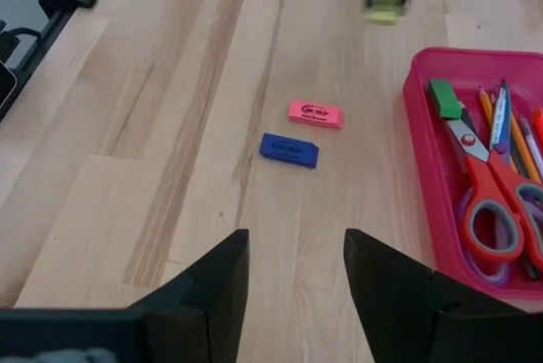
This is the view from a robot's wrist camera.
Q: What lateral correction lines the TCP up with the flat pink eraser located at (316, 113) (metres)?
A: 0.036 metres to the right or so.
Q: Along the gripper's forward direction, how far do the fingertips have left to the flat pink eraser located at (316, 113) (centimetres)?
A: Around 21.0 centimetres to go.
